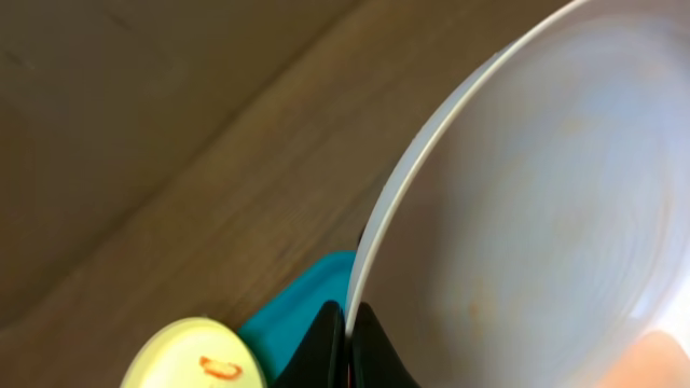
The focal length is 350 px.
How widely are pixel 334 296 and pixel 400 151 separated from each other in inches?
6.40

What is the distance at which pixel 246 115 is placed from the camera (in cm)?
52.7

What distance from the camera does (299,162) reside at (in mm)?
435

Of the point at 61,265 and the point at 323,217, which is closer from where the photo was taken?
the point at 323,217

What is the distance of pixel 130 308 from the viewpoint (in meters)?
0.472

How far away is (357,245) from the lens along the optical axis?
35.0 cm

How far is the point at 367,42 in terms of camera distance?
0.466 meters

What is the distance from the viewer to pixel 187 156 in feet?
1.779

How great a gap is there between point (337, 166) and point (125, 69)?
0.927ft

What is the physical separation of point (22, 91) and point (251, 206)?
276 mm

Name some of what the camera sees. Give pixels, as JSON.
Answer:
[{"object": "white plate", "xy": [540, 206]}]

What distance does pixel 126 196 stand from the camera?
537mm

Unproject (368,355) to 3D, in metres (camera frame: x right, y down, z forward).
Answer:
(0.004, 0.030, 0.065)

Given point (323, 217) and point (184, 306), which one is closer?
point (323, 217)

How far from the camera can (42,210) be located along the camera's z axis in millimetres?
487

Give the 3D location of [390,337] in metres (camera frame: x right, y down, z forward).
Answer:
(0.013, 0.043, 0.105)

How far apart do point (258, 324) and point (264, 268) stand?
62 millimetres

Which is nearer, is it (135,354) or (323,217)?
(323,217)
